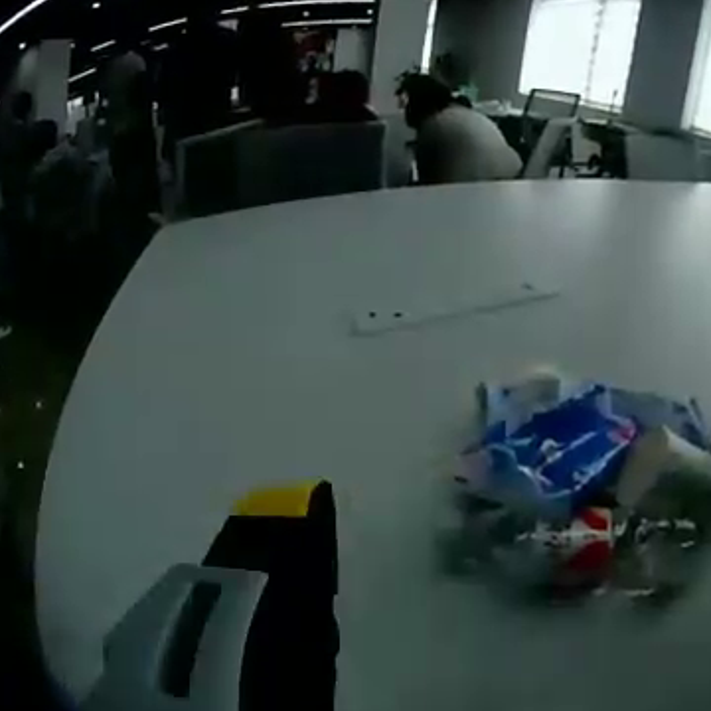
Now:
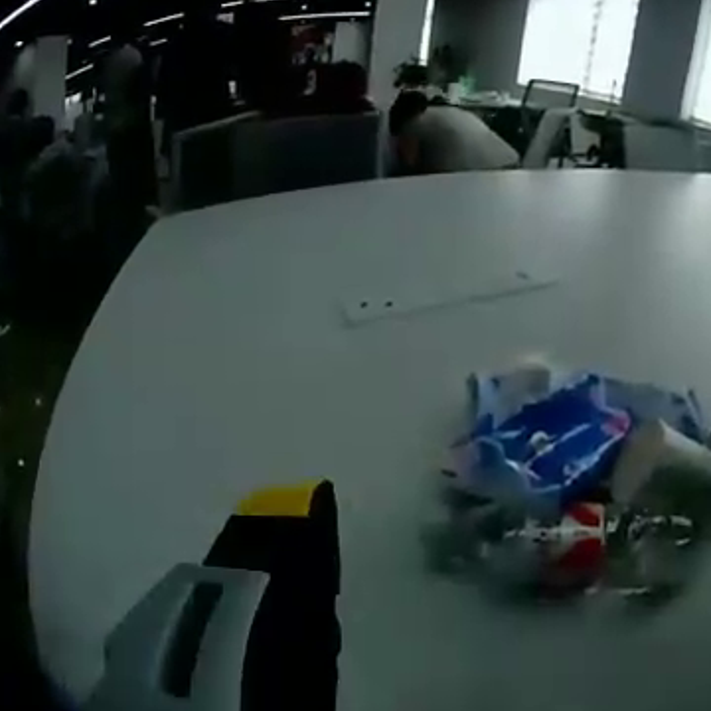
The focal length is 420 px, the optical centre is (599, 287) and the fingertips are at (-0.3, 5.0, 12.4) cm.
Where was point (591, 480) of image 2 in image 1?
[598, 486]
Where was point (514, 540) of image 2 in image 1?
[526, 543]
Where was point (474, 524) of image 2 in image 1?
[486, 528]
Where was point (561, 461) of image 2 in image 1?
[570, 467]
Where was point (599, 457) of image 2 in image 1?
[606, 463]
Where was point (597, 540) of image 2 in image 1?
[605, 542]
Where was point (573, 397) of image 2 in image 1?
[581, 407]
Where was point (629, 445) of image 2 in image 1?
[634, 452]
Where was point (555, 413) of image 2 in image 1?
[564, 422]
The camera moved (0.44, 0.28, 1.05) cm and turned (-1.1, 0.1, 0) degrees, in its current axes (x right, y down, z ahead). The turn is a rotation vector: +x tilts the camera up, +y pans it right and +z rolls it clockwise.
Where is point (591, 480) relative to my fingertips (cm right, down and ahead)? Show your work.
Match in image 1: (598, 486)
Lens distortion: too large to triangulate
Depth by eye: about 24.8 cm
Right of the camera: about -0.5 cm
Down from the camera: about 12.3 cm
Offset = (right, down, depth) - fingertips = (-0.5, 12.3, 24.8) - (-0.3, 5.0, 12.4) = (-0.2, 7.3, 12.4) cm
If I closed now, would that point be between the fingertips? no
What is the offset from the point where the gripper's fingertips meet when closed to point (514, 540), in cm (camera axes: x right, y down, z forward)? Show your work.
Match in image 1: (526, 543)
Lens distortion: too large to triangulate
Depth by eye: about 21.8 cm
Right of the camera: about -5.2 cm
Down from the camera: about 15.3 cm
Offset = (right, down, depth) - fingertips = (-5.2, 15.3, 21.8) - (-0.3, 5.0, 12.4) = (-4.9, 10.3, 9.4) cm
If I closed now, would that point be between the fingertips? no
